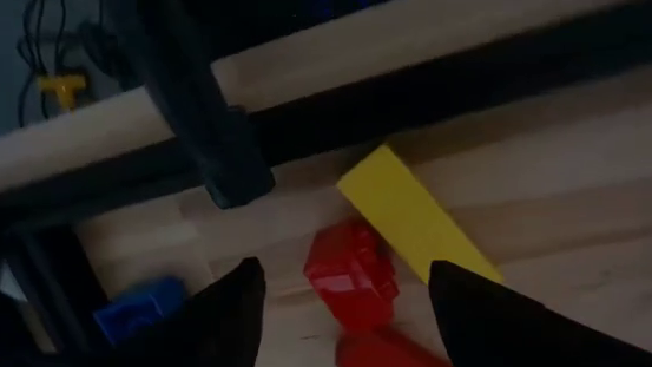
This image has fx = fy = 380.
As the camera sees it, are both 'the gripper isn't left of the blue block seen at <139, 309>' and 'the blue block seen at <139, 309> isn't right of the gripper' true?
Yes.
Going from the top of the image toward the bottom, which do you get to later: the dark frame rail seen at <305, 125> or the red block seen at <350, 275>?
The red block.
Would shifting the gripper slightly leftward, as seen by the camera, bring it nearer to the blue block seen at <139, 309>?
Yes.
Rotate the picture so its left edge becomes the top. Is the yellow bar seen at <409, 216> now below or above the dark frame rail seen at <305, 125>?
Below.
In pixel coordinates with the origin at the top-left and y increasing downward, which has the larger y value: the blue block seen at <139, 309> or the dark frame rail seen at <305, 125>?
The blue block.
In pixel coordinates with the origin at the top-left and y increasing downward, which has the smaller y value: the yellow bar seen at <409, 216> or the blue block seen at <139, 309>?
The yellow bar.
